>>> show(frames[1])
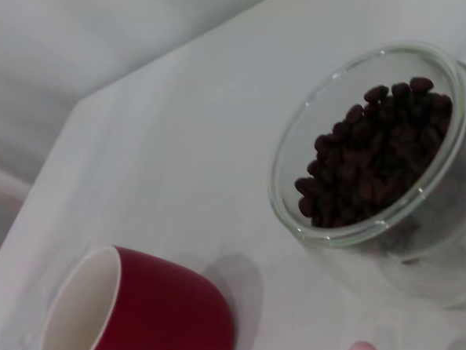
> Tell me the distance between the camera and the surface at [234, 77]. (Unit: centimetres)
46cm.
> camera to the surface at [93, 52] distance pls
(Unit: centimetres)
72cm.
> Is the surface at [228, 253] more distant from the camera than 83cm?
No.
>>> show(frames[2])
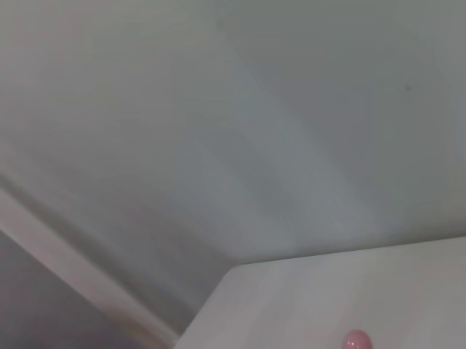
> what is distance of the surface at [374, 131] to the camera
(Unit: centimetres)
41cm.
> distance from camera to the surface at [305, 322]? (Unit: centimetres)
52cm.
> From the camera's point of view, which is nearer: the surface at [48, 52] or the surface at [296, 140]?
The surface at [296, 140].
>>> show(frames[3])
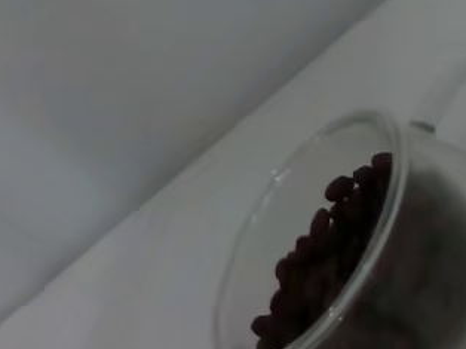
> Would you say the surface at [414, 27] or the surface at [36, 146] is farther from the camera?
The surface at [36, 146].
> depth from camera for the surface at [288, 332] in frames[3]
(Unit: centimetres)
27cm.
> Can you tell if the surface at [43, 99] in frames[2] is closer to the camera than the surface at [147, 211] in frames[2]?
Yes.
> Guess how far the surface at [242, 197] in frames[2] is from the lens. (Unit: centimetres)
63cm.
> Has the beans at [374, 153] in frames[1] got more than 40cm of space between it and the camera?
No.
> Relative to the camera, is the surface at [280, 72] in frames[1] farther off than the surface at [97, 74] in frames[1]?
No.
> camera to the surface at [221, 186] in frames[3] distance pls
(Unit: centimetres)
57cm.
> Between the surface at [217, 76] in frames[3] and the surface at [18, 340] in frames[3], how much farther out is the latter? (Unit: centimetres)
20cm.
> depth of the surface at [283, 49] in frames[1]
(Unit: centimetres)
42cm.
